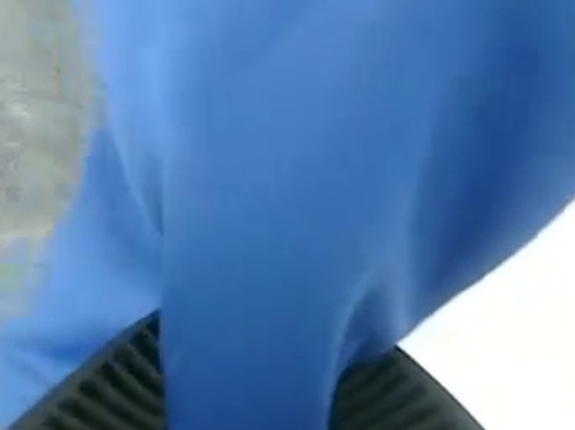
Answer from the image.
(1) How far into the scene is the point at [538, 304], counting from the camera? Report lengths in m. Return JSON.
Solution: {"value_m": 0.256}
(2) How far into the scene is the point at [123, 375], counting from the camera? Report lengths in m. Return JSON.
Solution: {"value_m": 0.107}
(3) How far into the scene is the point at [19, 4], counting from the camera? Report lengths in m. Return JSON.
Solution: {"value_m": 0.236}
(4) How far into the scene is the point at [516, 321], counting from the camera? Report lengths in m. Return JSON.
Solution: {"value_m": 0.256}
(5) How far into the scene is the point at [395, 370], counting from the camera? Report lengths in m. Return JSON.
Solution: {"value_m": 0.110}
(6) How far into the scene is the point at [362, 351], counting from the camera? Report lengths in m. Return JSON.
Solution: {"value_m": 0.116}
